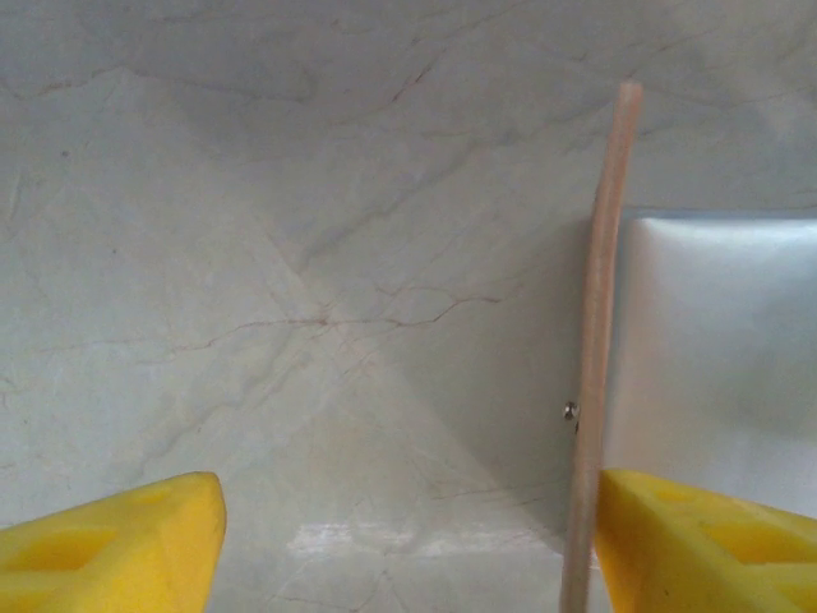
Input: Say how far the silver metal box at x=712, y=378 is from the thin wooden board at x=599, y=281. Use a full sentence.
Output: The straight-line distance between the silver metal box at x=712, y=378 and the thin wooden board at x=599, y=281 is 43mm.
